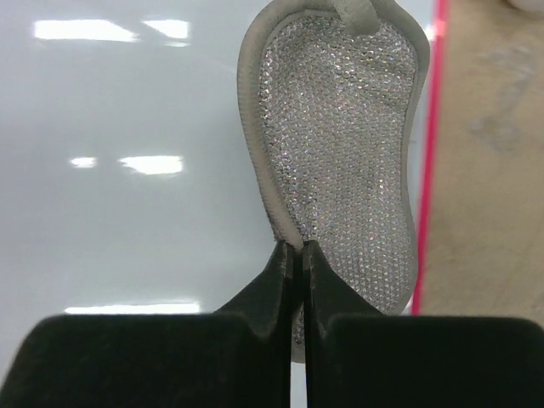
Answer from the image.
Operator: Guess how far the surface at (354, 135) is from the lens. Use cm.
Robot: 15.9
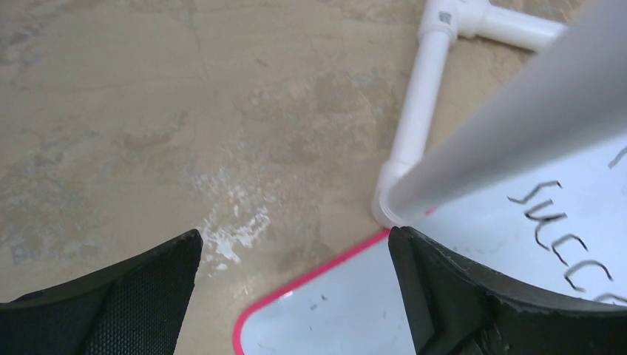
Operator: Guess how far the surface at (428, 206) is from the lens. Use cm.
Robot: 17.5
